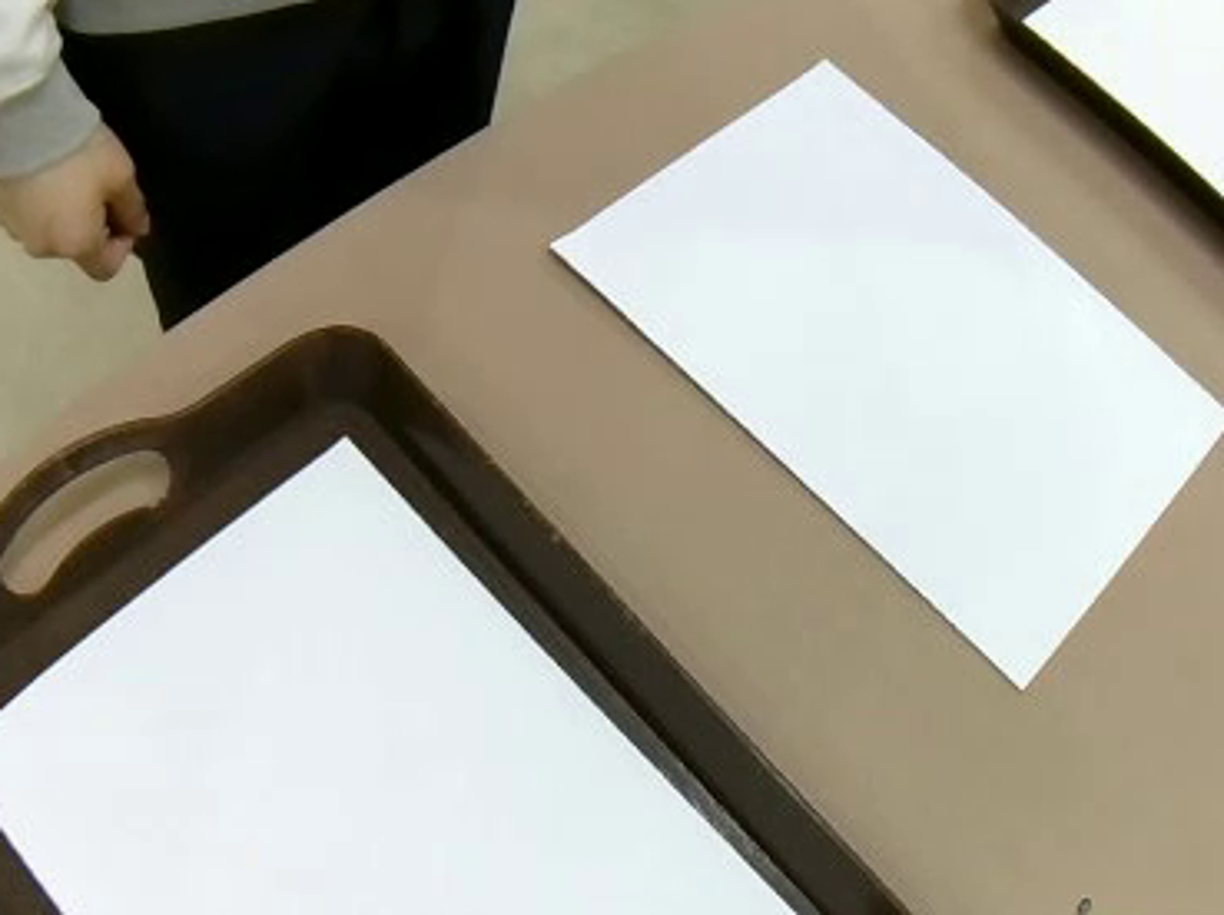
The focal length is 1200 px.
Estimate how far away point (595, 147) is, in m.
0.571
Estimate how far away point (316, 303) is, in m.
0.512
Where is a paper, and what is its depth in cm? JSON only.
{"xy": [900, 343], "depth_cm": 56.3}
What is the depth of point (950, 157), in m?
0.615
